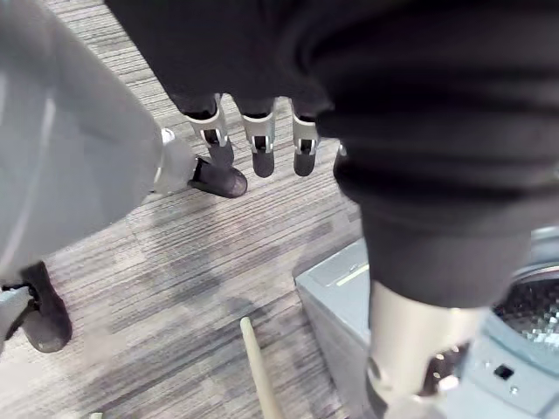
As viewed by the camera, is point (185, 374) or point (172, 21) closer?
point (172, 21)

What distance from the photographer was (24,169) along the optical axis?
4.01 inches

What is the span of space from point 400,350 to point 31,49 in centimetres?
17.6

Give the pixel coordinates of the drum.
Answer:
(534, 305)

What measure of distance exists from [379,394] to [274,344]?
569mm

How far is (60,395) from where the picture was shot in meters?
0.515

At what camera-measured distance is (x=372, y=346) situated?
111 mm

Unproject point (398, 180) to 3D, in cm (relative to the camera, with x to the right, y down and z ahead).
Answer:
(2.7, -0.9, 6.3)

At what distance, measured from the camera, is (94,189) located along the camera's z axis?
144mm

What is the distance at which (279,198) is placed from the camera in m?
0.599

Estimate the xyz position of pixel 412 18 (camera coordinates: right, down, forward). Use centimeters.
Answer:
(2.0, -3.2, 4.1)

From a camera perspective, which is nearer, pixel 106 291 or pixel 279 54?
pixel 279 54

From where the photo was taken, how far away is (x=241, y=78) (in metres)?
0.079

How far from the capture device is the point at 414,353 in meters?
0.096

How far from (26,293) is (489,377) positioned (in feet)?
2.146

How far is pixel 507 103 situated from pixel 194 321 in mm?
629

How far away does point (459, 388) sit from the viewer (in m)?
0.268

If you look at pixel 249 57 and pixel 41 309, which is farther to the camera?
pixel 41 309
